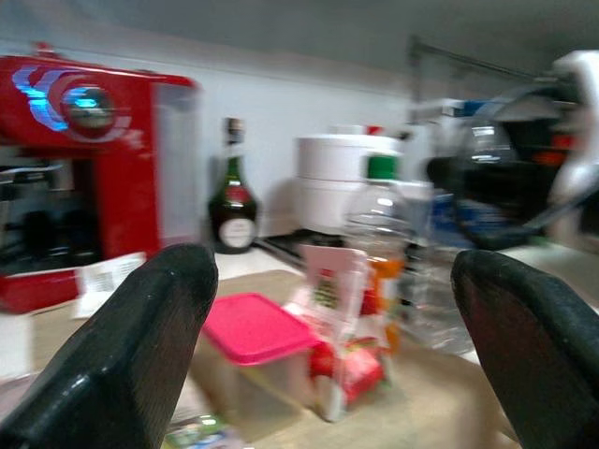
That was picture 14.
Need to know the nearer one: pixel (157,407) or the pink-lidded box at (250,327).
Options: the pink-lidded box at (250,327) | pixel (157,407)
pixel (157,407)
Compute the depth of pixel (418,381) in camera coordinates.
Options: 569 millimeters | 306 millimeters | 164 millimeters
306 millimeters
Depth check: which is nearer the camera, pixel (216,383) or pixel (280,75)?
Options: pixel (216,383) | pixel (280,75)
pixel (216,383)
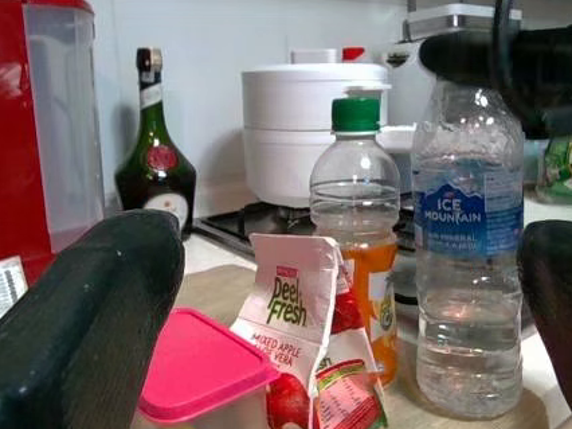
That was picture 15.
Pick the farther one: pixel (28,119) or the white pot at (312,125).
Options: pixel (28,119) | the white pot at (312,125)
the white pot at (312,125)
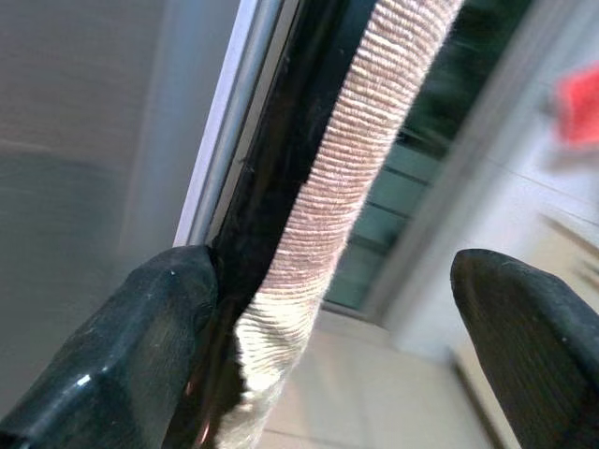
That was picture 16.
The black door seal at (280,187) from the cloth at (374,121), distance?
23 millimeters
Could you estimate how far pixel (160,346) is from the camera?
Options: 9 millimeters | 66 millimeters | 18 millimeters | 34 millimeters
66 millimeters
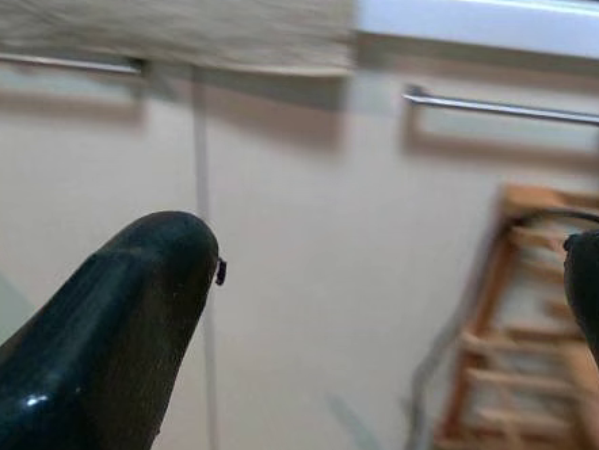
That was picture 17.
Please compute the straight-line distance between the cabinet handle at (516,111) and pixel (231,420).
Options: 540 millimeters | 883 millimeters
540 millimeters
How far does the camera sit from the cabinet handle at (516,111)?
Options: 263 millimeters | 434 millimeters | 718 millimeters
434 millimeters
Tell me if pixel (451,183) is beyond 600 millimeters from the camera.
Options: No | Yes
No
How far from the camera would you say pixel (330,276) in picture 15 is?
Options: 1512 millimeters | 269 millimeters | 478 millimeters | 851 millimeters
269 millimeters
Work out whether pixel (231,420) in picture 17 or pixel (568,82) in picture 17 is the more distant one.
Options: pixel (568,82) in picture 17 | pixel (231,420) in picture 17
pixel (231,420) in picture 17
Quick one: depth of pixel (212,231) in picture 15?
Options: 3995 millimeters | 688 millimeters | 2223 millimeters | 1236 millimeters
688 millimeters
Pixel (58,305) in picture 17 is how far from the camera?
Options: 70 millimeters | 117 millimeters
70 millimeters
